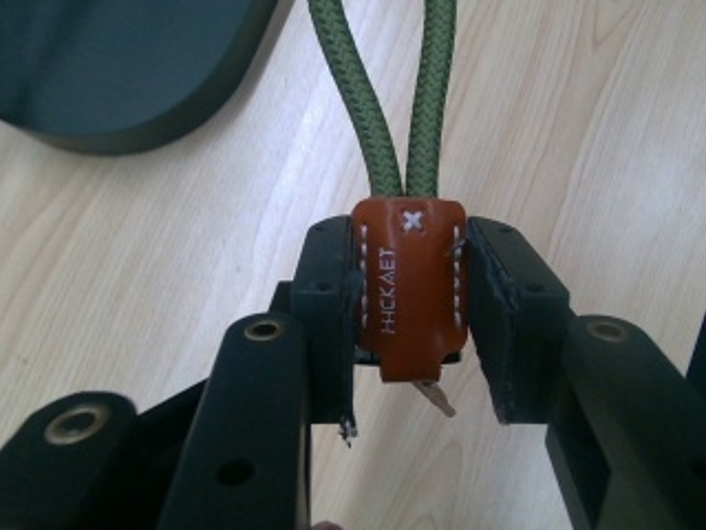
(1) Given 20 centimeters, is the surface at (x=605, y=80) nearer the camera than that? (Y/N)
Solution: N
(2) What's the camera depth reading for the surface at (x=462, y=319)? Use centimeters. Tell me briefly.
Solution: 10.7 centimeters, roughly.
(3) Could you work out the distance between the surface at (x=133, y=259) and the surface at (x=565, y=228)? Use centimeters. Answer in a sentence.
Solution: It's about 21.8 centimeters.
(4) i need the depth for the surface at (x=232, y=186)
Use centimeters. Tell me briefly.
Solution: 24.5 centimeters or so.
(5) Give me the depth of the surface at (x=413, y=23). Use centimeters. Answer in a sentence.
Solution: The camera is 25.0 centimeters from the surface at (x=413, y=23).
(6) Depth estimate for the surface at (x=133, y=259), please. Use centimeters. Answer in a sentence.
Solution: I'd say 24.3 centimeters.
